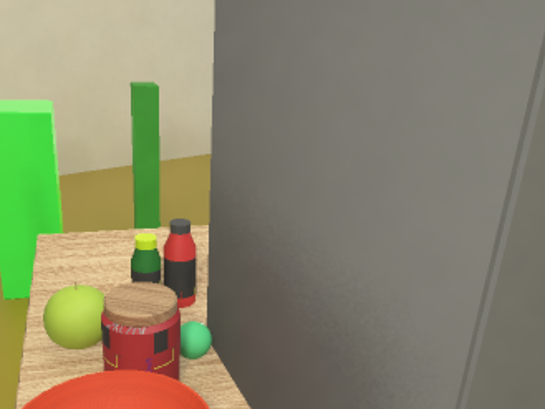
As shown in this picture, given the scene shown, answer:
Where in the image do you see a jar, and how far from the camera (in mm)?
(141,330), 543 mm

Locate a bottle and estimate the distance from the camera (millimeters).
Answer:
(181, 262), 764 millimeters

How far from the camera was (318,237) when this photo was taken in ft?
1.40

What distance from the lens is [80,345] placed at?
0.64m

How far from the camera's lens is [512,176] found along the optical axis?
0.26 metres

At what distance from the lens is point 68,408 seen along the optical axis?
0.52m

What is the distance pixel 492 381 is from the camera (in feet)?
0.98
